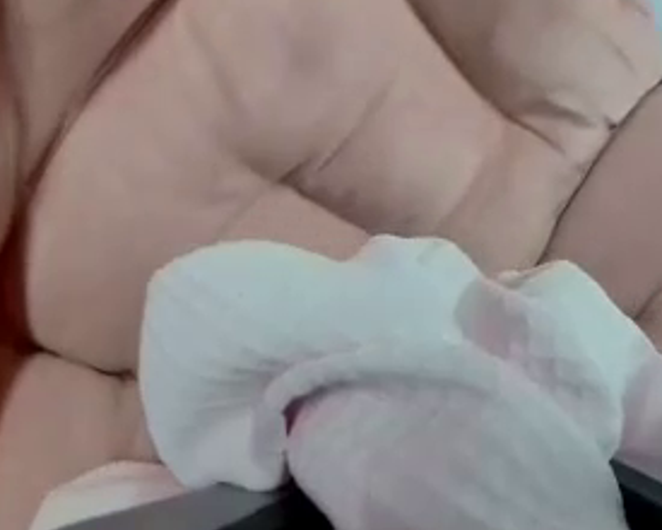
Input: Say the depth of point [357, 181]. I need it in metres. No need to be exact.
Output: Roughly 0.24 m.
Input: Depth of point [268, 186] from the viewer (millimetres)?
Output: Approximately 229 mm.
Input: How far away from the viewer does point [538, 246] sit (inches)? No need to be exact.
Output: Maybe 11 in.
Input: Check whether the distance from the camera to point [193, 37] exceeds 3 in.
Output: yes
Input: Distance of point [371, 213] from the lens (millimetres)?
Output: I'd say 260 mm.
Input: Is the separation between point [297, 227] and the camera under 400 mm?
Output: yes
